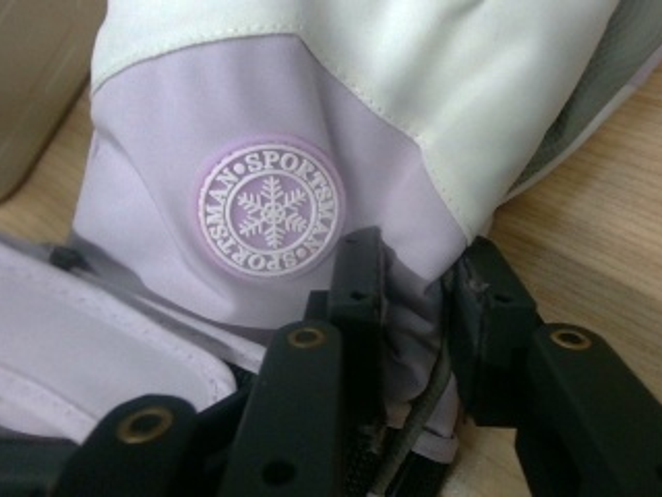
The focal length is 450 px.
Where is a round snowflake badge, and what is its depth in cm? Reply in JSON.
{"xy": [269, 201], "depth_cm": 8.4}
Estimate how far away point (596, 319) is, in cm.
11.1
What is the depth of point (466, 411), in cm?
8.0
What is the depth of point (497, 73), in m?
0.08
